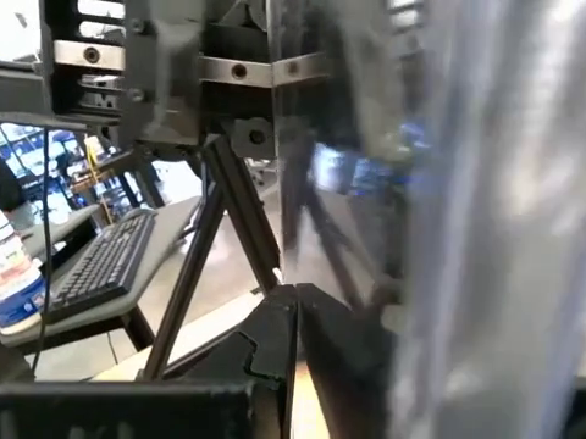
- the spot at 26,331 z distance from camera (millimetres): 679
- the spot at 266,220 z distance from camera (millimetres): 504
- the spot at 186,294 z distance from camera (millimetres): 449
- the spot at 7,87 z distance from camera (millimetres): 268
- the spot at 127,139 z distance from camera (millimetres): 167
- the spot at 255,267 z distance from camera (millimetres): 512
